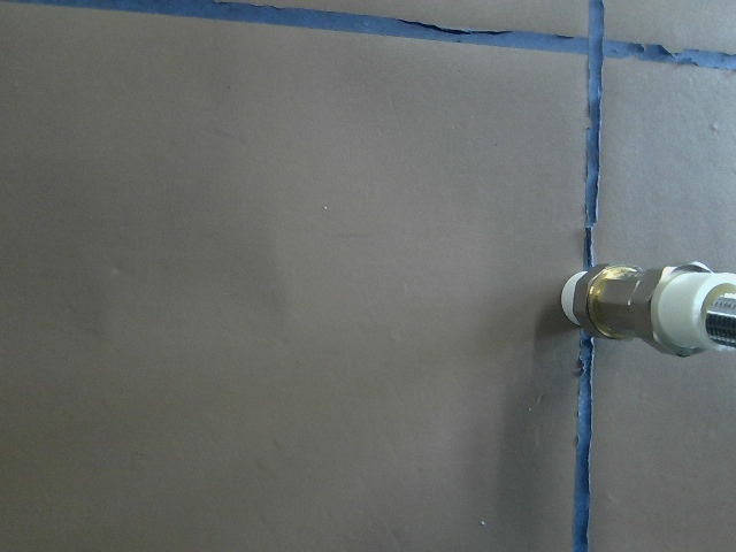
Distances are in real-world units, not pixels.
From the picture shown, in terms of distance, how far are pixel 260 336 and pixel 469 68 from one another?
0.189 metres

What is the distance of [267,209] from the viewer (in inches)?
11.21

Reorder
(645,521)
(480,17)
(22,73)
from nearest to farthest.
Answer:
1. (22,73)
2. (480,17)
3. (645,521)

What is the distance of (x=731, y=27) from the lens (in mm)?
329

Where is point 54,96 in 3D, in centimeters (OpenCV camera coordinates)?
(-15.7, -9.2, 26.7)

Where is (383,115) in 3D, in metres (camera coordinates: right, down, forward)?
(0.008, -0.090, 0.294)

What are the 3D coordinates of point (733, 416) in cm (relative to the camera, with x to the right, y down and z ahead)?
(22.8, 8.6, 33.3)

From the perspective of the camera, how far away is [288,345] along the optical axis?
287 mm

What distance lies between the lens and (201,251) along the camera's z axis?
280 mm

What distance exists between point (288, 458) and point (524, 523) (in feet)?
0.470

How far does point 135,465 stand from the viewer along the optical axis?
0.275 m

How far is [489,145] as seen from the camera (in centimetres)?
30.4

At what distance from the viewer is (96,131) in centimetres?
27.0

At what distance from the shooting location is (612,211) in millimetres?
317

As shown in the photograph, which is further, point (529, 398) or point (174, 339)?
point (529, 398)

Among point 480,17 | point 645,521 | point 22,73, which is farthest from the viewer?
point 645,521

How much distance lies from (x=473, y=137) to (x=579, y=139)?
0.213 feet

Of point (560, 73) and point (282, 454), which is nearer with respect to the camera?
point (282, 454)

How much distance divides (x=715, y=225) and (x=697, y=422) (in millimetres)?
122

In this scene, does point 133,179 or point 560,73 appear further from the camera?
point 560,73

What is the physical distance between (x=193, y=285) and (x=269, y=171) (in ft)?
0.236

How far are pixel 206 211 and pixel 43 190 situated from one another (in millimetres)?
79

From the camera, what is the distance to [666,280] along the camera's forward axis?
0.236 metres
